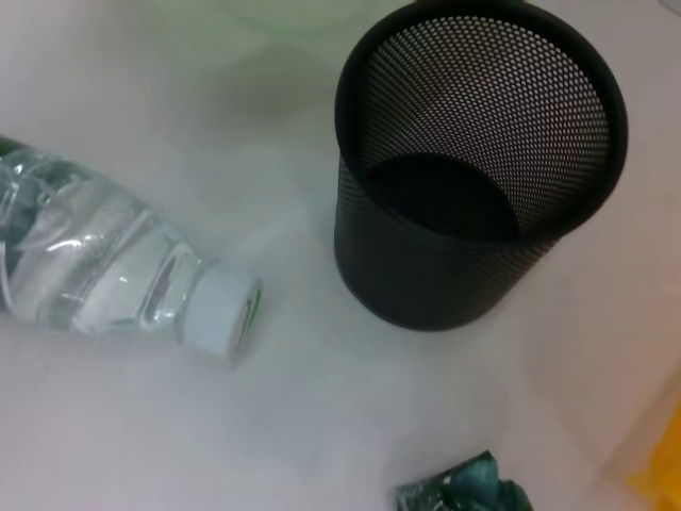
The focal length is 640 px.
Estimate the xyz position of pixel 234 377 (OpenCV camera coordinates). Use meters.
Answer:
(-0.045, 0.048, 0.257)

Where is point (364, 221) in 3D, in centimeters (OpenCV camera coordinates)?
(0.5, -1.1, 19.9)

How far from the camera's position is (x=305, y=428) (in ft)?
0.826

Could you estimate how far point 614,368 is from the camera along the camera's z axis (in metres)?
0.266

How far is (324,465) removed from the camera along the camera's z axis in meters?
0.247

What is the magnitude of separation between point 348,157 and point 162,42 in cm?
17.1

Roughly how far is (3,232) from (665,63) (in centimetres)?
30.2

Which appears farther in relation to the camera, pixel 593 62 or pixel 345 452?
pixel 345 452

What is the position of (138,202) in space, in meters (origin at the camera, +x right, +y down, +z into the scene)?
(-0.077, -0.020, 0.238)

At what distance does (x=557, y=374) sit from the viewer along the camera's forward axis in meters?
0.264

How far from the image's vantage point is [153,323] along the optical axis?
23.2cm

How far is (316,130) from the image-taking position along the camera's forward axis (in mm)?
298

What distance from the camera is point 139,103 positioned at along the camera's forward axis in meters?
0.298

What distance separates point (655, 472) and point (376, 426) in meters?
0.108

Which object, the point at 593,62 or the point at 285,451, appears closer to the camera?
the point at 593,62

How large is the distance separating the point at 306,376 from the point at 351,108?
111 mm

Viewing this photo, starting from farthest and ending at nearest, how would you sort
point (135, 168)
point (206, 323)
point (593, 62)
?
point (135, 168) → point (206, 323) → point (593, 62)

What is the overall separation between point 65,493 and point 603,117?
0.227 metres

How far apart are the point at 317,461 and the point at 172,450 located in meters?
0.055

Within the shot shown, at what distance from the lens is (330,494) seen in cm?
24.4

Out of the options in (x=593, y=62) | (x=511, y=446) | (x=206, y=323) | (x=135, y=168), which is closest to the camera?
(x=593, y=62)

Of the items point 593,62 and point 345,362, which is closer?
point 593,62

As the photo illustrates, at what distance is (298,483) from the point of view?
0.803ft
